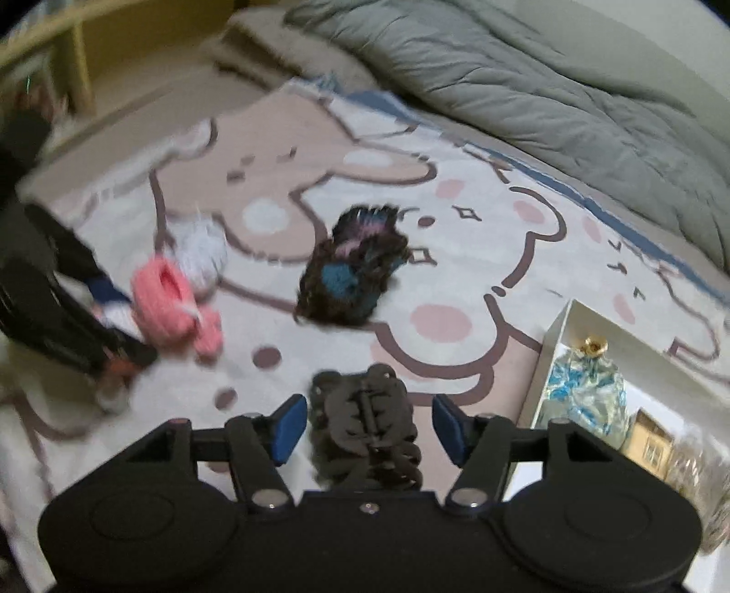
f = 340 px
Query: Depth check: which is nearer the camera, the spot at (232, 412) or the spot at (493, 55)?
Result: The spot at (232, 412).
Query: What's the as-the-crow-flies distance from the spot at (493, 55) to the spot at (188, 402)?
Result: Approximately 845 millimeters.
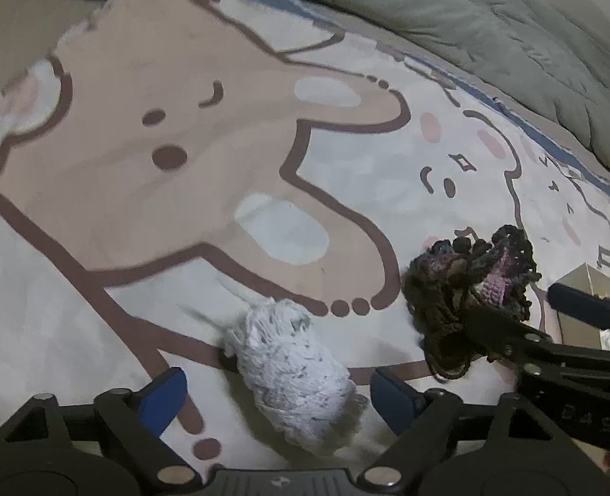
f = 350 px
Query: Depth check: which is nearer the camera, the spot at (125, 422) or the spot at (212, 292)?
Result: The spot at (125, 422).
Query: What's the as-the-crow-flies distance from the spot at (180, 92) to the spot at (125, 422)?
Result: Approximately 269 millimeters.
